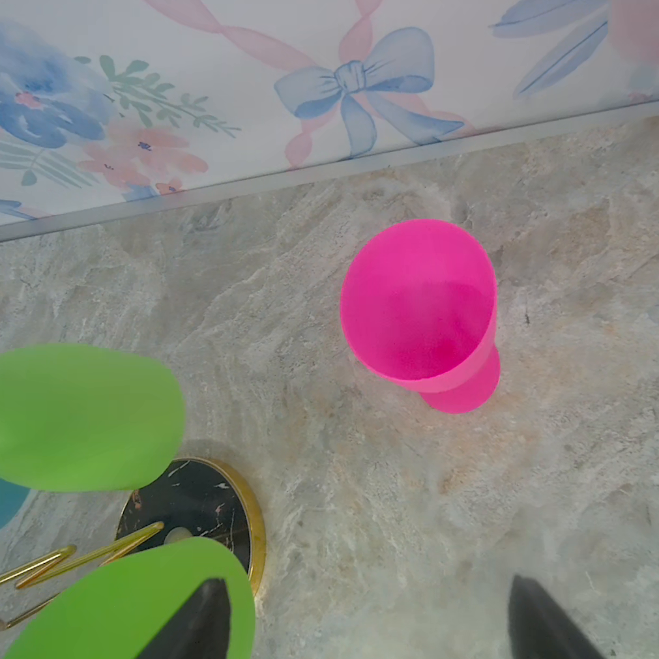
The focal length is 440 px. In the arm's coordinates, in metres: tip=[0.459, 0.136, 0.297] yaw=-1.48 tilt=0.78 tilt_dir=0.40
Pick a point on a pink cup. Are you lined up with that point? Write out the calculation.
Pink cup: at (420, 281)
Spot straight below the gripper: (462, 513)
Offset right in the image: about -0.008 m
Offset up in the image: about 0.136 m
Image right, in the arm's axes = (cos(yaw), sin(yaw)) = (cos(-1.48), sin(-1.48)) = (0.091, -0.996)
Image up, in the arm's axes = (-sin(yaw), cos(yaw)) = (0.996, 0.091)
Move = offset right * image right + offset up * image up = -0.008 * (0.091, -0.996) + 0.136 * (0.996, 0.091) = (0.135, 0.020) m
New position = tip + move = (0.459, 0.136) + (0.135, 0.020) = (0.594, 0.156) m
Distance to move = sqrt(0.135^2 + 0.020^2) = 0.136 m
Lined up (within 0.02 m)? 0.136 >= 0.02, so no
